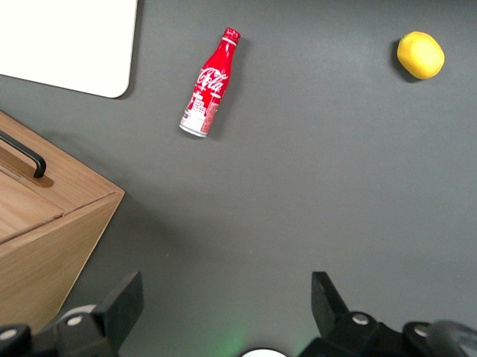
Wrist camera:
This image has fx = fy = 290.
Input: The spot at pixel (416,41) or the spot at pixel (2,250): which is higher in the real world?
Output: The spot at pixel (2,250).
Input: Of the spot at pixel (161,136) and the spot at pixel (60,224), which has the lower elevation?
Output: The spot at pixel (161,136).
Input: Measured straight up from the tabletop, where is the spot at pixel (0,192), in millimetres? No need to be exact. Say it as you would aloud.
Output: Two hundred five millimetres.
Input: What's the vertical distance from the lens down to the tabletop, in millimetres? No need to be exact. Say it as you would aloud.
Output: Five hundred forty-five millimetres.
